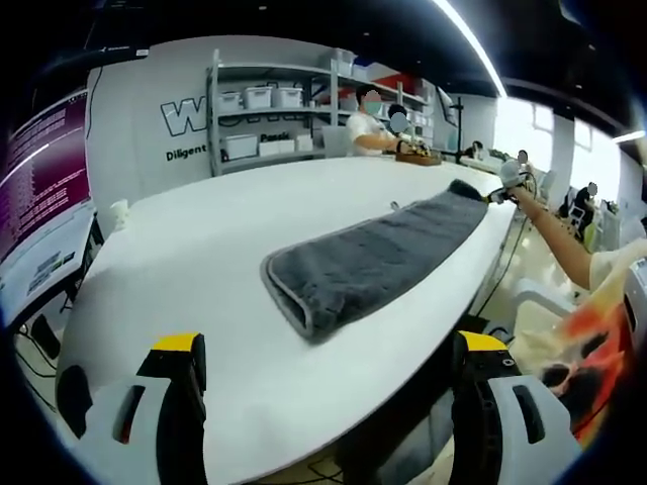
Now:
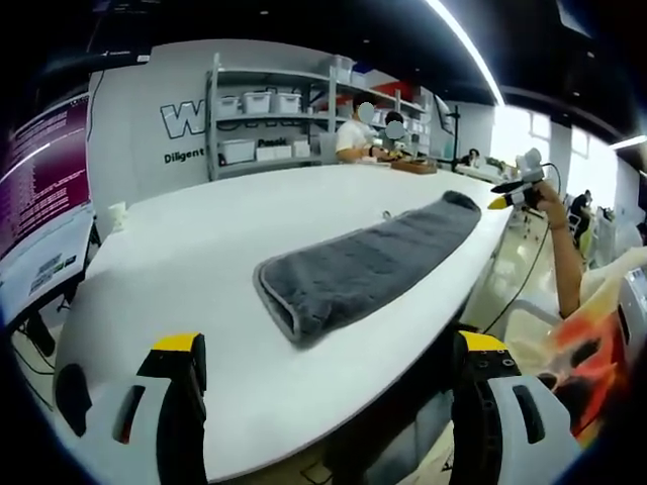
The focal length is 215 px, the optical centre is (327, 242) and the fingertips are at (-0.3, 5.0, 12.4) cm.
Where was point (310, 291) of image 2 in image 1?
[322, 283]
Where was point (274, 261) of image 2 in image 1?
[282, 253]
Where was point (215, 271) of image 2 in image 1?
[220, 265]
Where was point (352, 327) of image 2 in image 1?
[366, 320]
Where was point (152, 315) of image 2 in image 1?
[154, 313]
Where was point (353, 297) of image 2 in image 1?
[366, 289]
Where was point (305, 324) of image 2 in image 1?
[318, 318]
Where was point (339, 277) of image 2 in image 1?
[350, 268]
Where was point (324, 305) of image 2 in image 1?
[336, 298]
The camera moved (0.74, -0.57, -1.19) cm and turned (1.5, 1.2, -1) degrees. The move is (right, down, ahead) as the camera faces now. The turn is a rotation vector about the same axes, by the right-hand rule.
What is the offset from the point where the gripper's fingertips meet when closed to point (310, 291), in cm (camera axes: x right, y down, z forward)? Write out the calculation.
Same point in image 1: (322, 283)
Lens distortion: small
Without the rotation = (322, 283) rotated by (-1.5, -1.2, 1) degrees = (317, 289)
Parallax in x = 317 - 310 = 7 px, too small to triangulate
Depth ≈ 25.4 cm
Right of the camera = (x - centre x) · depth / focal length = (310 - 327) · 25.4 / 215 = -2.0 cm
Down from the camera = (y - centre y) · depth / focal length = (291 - 242) · 25.4 / 215 = 5.8 cm
From the fingertips = (right, down, depth) - fingertips = (-2.0, 5.8, 25.4) - (-0.3, 5.0, 12.4) = (-1.7, 0.8, 13.0) cm
Between the fingers? no
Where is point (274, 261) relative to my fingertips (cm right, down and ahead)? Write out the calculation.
Same point in image 1: (282, 253)
Lens distortion: small
Without the rotation = (282, 253) rotated by (-1.5, -1.2, 1) degrees = (277, 258)
Parallax in x = 277 - 274 = 3 px, too small to triangulate
Depth ≈ 32.6 cm
Right of the camera ≈ -8.3 cm
Down from the camera ≈ 3.0 cm
From the fingertips = (right, down, depth) - fingertips = (-8.3, 3.0, 32.6) - (-0.3, 5.0, 12.4) = (-8.0, -2.0, 20.2) cm
Between the fingers? no
